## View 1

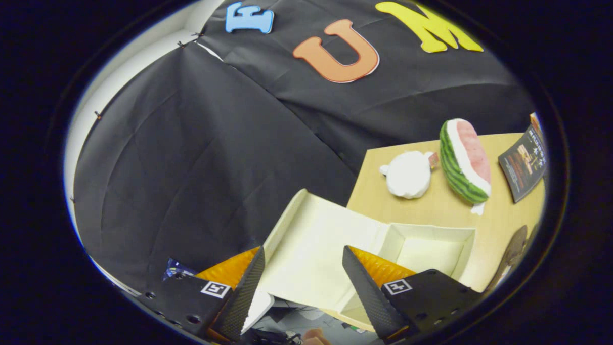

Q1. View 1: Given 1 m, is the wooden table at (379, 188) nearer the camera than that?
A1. Yes

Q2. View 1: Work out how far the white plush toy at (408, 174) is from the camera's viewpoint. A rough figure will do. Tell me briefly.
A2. 0.40 m or so.

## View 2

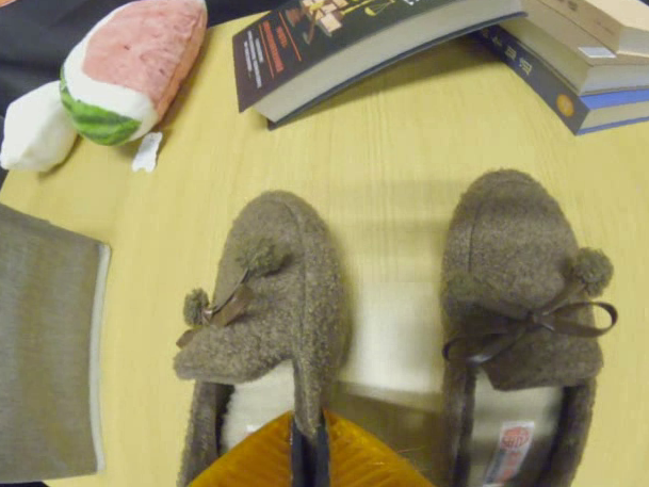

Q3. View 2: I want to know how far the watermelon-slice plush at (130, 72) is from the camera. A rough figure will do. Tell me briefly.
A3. About 0.26 m.

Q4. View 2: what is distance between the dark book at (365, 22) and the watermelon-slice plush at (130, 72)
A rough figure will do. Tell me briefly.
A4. Estimated: 0.23 m.

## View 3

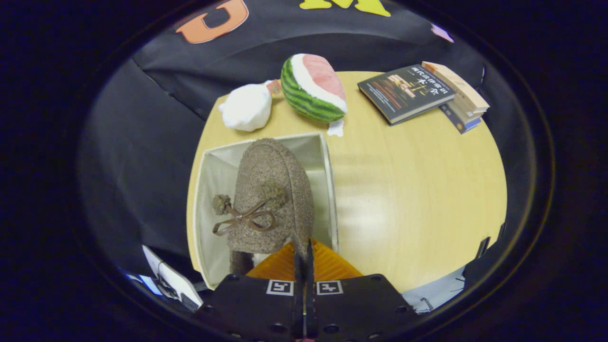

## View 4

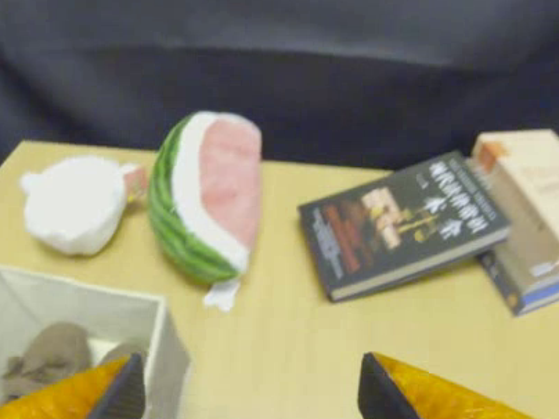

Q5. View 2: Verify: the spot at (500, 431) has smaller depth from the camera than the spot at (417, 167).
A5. Yes

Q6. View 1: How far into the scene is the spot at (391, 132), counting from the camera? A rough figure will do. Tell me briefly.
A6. It's 0.68 m away.

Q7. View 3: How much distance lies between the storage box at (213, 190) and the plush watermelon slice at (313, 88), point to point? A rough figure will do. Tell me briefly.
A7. It's about 0.30 m.

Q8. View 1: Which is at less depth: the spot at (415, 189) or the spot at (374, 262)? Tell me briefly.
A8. The nearer one is the spot at (374, 262).

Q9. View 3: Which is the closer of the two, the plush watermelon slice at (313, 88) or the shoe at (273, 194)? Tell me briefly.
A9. That would be the shoe.

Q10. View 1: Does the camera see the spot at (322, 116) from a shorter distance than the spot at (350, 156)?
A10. Yes

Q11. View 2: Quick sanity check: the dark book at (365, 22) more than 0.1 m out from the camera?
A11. Yes

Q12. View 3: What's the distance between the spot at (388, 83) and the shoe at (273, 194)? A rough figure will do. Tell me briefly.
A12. ~0.45 m

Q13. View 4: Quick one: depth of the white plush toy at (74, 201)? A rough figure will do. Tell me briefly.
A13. It's about 0.55 m away.

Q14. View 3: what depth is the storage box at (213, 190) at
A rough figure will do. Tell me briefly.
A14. It's 0.23 m away.

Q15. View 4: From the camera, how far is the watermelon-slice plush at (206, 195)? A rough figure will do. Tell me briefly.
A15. About 0.55 m from the camera.

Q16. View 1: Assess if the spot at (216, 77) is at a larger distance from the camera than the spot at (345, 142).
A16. No

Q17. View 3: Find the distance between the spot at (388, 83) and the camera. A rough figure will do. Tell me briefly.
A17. Around 0.32 m.

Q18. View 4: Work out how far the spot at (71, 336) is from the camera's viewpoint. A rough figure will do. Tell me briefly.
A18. Looks like 0.44 m.

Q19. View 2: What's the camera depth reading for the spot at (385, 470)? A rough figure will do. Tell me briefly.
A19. The spot at (385, 470) sits about 0.08 m away.

